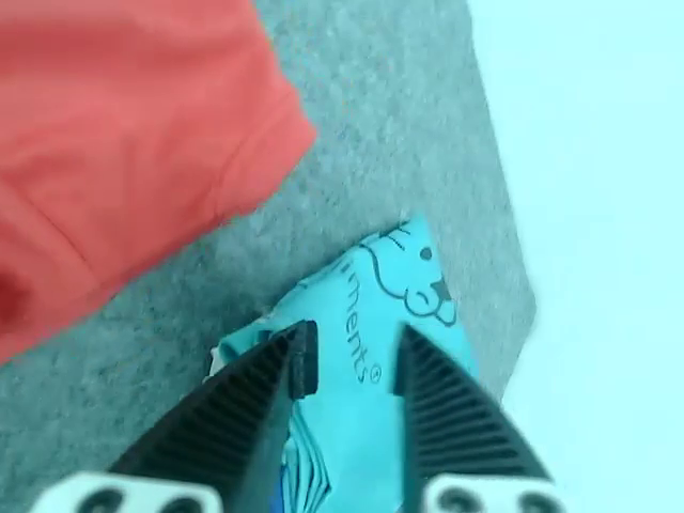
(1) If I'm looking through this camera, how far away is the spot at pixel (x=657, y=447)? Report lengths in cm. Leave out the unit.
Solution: 57.9
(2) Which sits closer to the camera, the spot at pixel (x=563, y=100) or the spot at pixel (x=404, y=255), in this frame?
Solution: spot at pixel (x=404, y=255)
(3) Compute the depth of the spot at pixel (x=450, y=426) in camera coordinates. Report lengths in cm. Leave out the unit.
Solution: 9.3
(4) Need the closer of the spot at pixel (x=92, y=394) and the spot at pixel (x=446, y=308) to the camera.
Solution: spot at pixel (x=92, y=394)
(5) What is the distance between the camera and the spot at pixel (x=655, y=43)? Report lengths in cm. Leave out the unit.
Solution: 40.4
